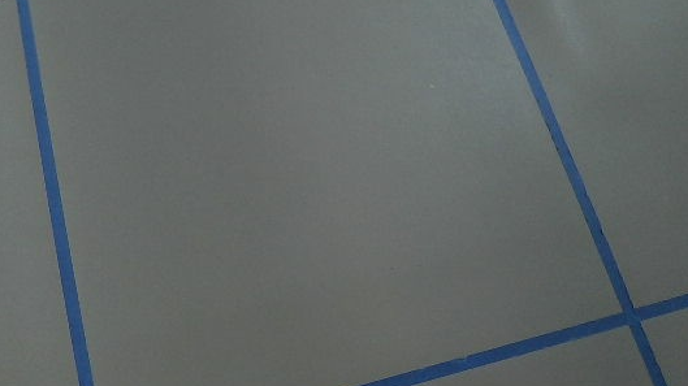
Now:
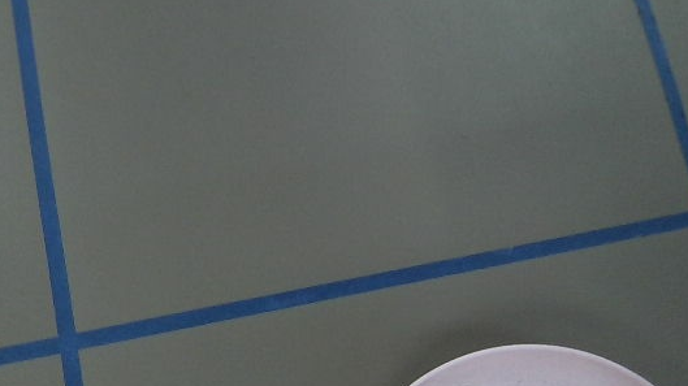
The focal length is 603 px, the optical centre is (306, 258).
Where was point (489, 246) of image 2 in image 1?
[446, 357]
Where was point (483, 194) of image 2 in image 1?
[438, 313]
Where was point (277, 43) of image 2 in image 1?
[260, 199]
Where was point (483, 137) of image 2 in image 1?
[434, 264]
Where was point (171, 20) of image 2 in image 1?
[172, 187]
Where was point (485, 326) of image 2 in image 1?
out of view
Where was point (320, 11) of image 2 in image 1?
[293, 170]
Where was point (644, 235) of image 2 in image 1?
[577, 338]
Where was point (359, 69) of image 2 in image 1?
[328, 216]
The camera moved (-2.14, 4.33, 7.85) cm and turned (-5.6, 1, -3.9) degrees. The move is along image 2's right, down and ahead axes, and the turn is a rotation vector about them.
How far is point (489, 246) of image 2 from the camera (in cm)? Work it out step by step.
Match in image 1: (446, 357)
Lens distortion: small
Without the rotation = (446, 357) rotated by (5.6, -1, 3.9) degrees = (428, 306)
Disparity in x = 428 − 489 = -61 px
Pixels from centre = 428 − 306 = 122 px
Depth = (focal length × move right − pixels from centre × move ahead) ÷ disparity = (603 × (-2.14) − 122 × 7.85) ÷ (-61) = (-1290.42 − 957.7) ÷ (-61) = -2248.12 ÷ (-61) = 36.9 cm
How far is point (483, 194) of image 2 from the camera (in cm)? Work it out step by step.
Match in image 1: (438, 313)
Lens distortion: small
Without the rotation = (438, 313) rotated by (5.6, -1, 3.9) degrees = (424, 262)
Disparity in y = 262 − 194 = 68 px
Pixels from centre = 262 − 258 = 4 px
Depth = (focal length × move down − pixels from centre × move ahead) ÷ disparity = (603 × 4.33 − 4 × 7.85) ÷ 68 = (2610.99 − 31.4) ÷ 68 = 2579.59 ÷ 68 = 37.9 cm
